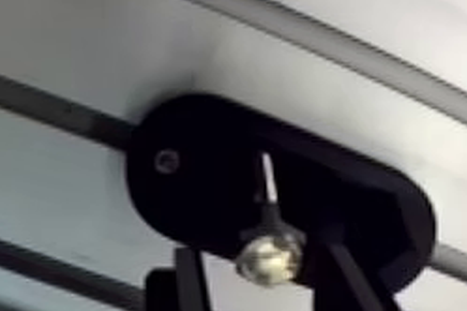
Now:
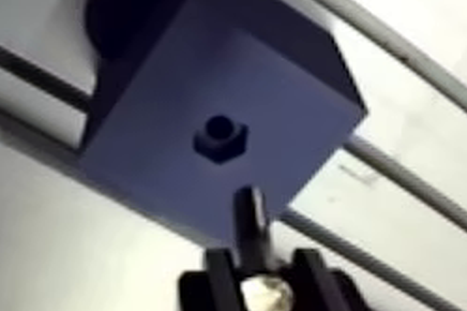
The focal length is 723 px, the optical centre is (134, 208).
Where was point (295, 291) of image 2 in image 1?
on the gripper
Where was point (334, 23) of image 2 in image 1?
out of view
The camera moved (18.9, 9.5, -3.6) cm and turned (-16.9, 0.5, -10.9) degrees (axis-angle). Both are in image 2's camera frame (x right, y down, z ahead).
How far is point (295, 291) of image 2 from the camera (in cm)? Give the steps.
In image 1: it moves with the camera, so can't triangulate
Depth ≈ 16.7 cm
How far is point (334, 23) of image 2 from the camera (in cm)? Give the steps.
In image 1: out of view, so can't triangulate
Depth ≈ 28.9 cm
